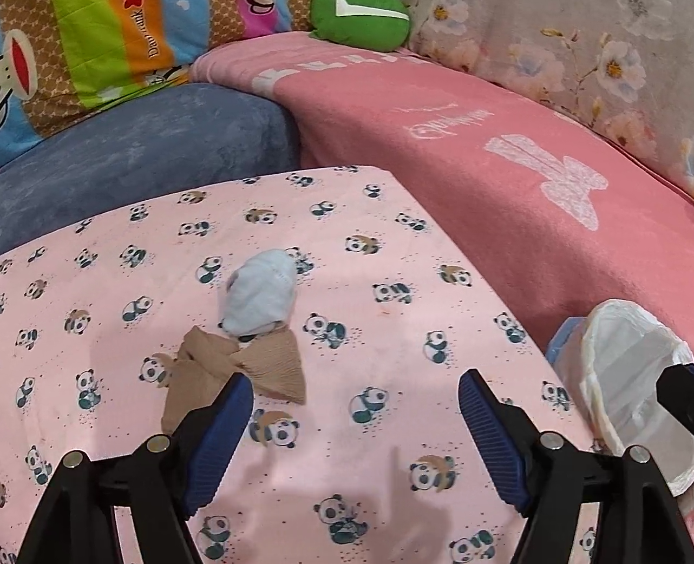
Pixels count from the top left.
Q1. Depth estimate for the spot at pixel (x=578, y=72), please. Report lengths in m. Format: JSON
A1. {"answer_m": 0.632}

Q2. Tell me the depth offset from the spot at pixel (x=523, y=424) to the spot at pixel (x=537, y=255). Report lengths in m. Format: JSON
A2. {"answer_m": 0.318}

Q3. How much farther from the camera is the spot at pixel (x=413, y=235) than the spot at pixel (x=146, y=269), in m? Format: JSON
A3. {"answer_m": 0.078}

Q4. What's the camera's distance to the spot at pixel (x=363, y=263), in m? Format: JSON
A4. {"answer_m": 0.325}

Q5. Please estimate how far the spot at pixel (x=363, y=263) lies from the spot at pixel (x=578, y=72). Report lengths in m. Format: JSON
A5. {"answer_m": 0.917}

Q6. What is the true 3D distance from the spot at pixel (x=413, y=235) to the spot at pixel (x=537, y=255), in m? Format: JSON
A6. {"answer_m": 0.186}

